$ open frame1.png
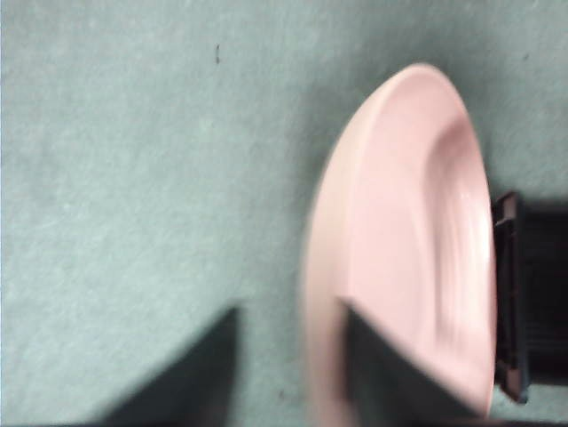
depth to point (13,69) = 356mm
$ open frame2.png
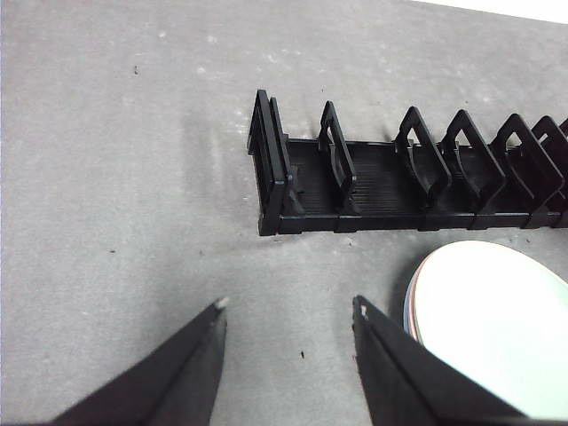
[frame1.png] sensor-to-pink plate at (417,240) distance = 206mm
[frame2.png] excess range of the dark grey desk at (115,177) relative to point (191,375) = 293mm
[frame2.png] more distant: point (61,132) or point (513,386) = point (61,132)
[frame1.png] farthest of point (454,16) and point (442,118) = point (454,16)
